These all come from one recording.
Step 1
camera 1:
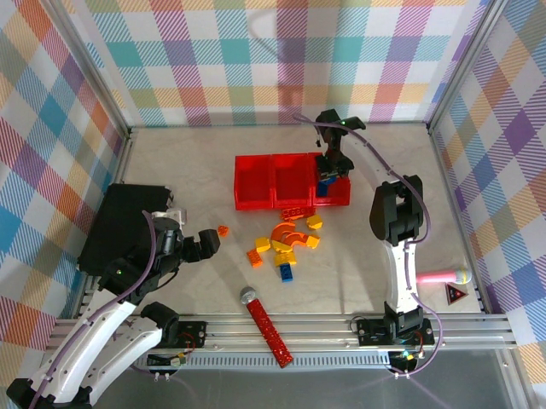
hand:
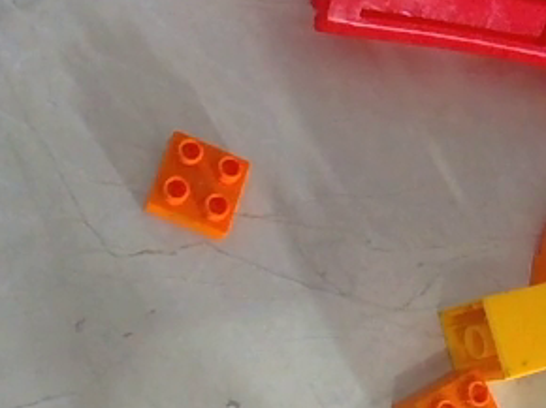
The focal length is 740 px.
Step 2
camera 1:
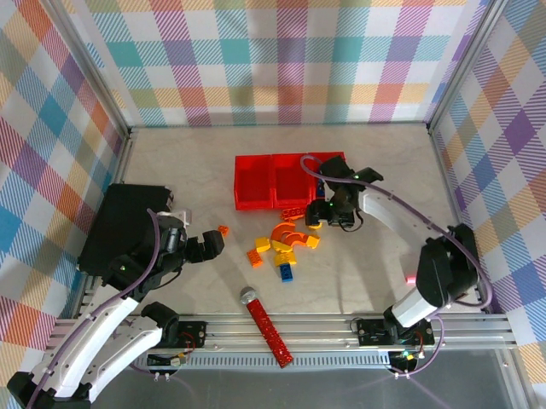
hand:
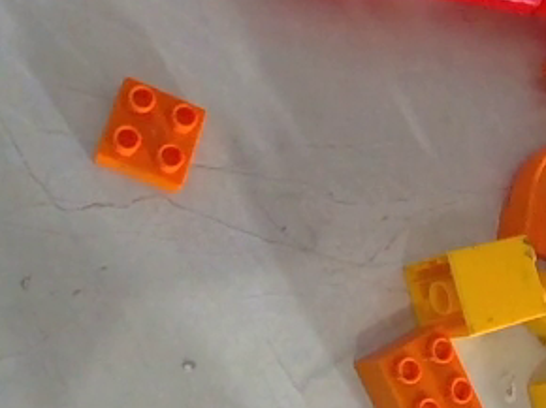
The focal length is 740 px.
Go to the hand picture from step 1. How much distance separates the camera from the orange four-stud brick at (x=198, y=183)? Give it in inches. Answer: About 10.7 inches from the camera.
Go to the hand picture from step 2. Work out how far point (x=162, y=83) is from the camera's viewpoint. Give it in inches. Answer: It's 10.9 inches away.
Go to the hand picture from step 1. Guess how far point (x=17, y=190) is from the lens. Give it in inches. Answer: The depth is 10.2 inches.
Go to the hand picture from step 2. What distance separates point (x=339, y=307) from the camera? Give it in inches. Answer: Maybe 11.0 inches.
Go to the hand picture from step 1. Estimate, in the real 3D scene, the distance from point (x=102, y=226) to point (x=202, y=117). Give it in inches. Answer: Best guess: 2.4 inches.
